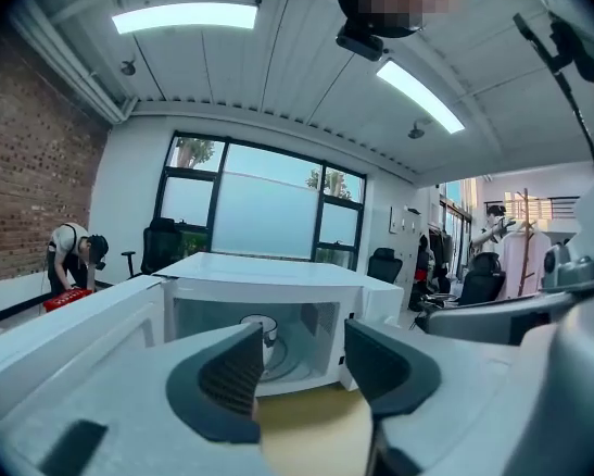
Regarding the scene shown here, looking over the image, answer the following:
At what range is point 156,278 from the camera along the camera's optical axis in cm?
16.8

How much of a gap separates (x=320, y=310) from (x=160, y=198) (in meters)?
2.902

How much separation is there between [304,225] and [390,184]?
189.4cm

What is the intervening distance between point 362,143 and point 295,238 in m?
2.001

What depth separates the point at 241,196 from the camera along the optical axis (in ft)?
8.076

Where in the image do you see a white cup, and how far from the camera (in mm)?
(270,333), 278 mm

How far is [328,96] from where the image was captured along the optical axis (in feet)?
5.482

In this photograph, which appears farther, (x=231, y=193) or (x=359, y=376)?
(x=231, y=193)

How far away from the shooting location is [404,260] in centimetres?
244.4

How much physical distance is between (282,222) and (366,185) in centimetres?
178.0

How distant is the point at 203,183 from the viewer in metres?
2.310

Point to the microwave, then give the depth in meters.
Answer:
(275, 283), 0.236 meters

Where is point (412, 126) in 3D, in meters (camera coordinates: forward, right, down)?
(1.763, 1.587, -1.567)

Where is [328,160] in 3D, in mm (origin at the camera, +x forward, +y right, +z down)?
(2784, 563, -1403)

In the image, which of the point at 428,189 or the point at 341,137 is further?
the point at 428,189

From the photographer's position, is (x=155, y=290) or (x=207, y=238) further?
(x=207, y=238)

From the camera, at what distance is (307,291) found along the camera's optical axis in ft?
0.819

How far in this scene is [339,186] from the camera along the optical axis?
2.901 meters

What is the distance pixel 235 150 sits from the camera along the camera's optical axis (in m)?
2.422
